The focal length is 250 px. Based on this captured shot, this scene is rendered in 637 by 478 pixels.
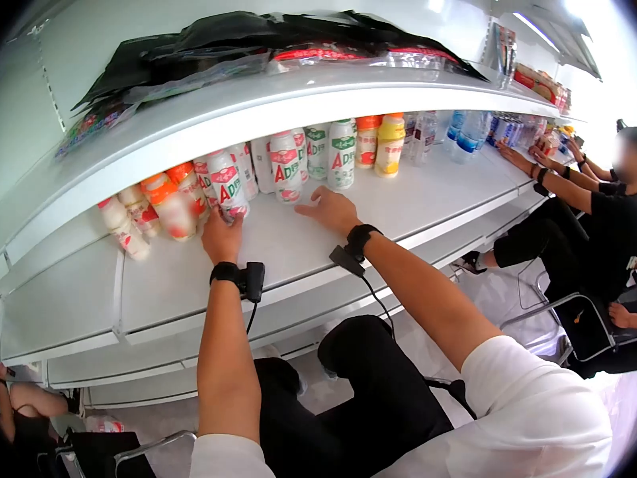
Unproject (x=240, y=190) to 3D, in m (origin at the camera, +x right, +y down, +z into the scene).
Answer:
(-0.163, -0.102, 0.490)

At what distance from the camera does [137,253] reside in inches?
17.75

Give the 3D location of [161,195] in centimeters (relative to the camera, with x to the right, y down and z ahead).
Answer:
(-30.7, -8.4, 40.4)

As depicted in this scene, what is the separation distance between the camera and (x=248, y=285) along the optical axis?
408 mm

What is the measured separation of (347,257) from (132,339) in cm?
48.1

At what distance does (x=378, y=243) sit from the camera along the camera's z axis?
1.297 ft

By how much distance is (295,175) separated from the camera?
0.506m

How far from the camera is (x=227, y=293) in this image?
359mm

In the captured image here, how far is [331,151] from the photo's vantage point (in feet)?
1.693

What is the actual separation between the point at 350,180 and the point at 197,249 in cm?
38.8

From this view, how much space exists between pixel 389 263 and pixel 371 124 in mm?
358

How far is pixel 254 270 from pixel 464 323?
339 mm

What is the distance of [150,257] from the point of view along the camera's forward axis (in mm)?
465

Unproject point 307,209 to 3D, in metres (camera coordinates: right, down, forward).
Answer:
(-0.023, -0.059, 0.498)

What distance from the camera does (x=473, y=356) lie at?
0.682 ft

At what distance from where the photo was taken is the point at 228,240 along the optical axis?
454 mm
